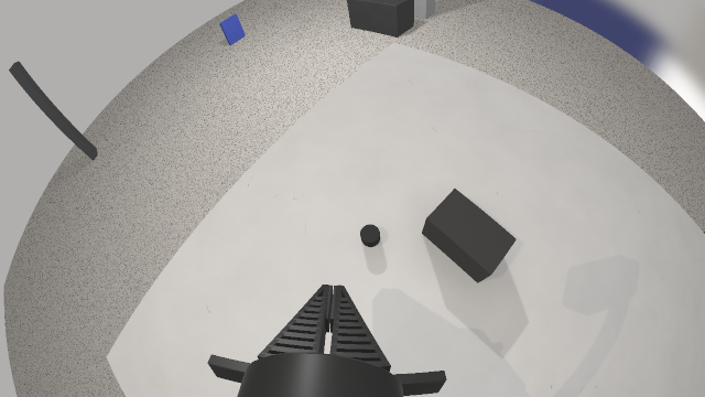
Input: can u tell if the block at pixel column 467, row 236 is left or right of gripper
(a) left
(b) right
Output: (b) right
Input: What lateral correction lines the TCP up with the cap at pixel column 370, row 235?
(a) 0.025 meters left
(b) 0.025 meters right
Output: (b) 0.025 meters right
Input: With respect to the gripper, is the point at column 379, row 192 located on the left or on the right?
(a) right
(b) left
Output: (a) right
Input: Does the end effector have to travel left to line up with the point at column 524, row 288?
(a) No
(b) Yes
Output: (a) No
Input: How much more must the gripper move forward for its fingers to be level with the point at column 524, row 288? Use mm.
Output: 20 millimeters.
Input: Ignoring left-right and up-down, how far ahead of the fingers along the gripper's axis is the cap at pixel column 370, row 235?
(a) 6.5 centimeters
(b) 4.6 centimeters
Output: (a) 6.5 centimeters
